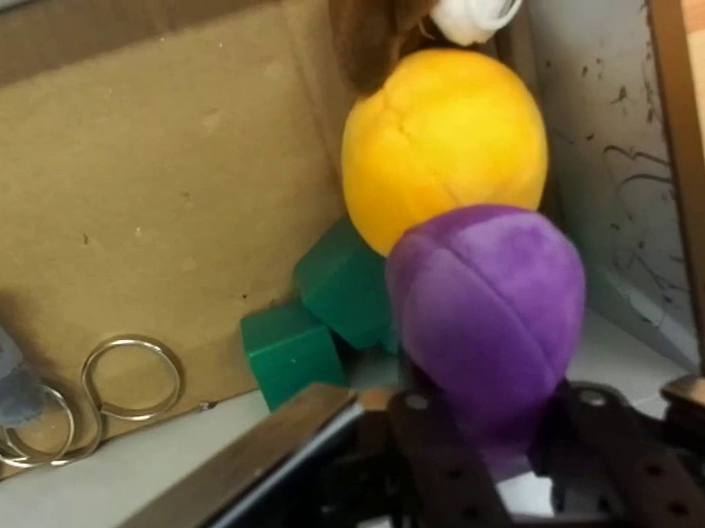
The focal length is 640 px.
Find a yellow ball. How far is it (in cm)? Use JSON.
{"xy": [443, 144], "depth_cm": 17.3}
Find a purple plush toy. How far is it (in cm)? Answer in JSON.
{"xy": [485, 269], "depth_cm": 13.1}
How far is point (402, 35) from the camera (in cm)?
18.7
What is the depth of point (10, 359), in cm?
22.5
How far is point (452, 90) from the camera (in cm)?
17.5
